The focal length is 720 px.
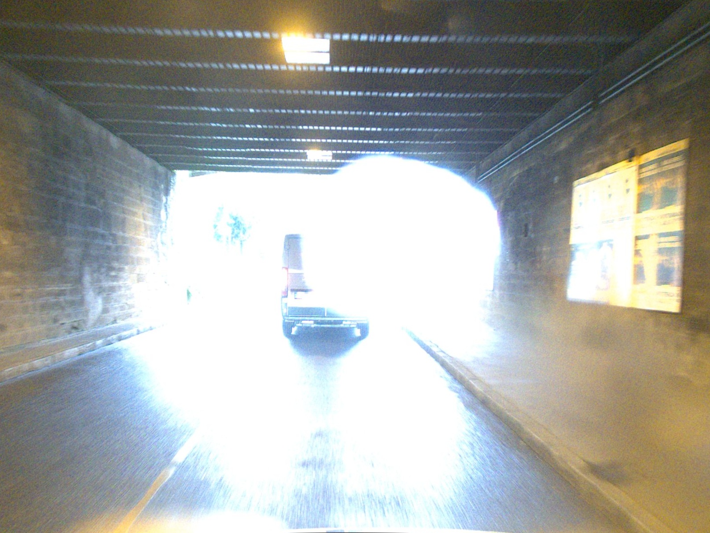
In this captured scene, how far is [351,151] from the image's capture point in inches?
725

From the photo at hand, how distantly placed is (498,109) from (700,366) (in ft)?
25.3

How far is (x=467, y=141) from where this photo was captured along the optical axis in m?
17.0

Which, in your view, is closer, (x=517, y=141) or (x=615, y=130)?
(x=615, y=130)

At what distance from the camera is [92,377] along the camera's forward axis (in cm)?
994

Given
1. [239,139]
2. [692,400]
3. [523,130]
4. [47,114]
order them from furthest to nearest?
[239,139] > [523,130] > [47,114] > [692,400]

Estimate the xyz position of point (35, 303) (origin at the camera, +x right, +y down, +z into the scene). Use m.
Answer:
(-5.19, 0.56, 11.57)

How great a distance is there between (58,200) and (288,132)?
5983 millimetres

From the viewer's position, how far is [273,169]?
75.1 feet

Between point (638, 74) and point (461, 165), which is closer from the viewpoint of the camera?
point (638, 74)

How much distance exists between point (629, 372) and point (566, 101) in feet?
15.7

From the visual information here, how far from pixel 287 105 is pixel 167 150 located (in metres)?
6.99

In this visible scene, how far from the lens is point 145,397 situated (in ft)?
27.7

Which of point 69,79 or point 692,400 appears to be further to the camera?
point 69,79

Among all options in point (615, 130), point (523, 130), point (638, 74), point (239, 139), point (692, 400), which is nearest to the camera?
point (692, 400)

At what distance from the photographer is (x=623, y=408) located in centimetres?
719

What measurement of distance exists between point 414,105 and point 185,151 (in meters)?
8.28

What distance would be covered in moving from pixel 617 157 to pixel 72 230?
31.3 feet

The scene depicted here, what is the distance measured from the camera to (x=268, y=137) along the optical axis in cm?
1685

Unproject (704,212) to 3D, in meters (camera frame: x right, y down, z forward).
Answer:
(3.60, -0.53, 7.43)

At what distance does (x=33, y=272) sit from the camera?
38.0 ft

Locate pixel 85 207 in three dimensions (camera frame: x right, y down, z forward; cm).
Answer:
(-530, -111, 1401)

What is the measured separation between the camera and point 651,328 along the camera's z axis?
8.55 metres
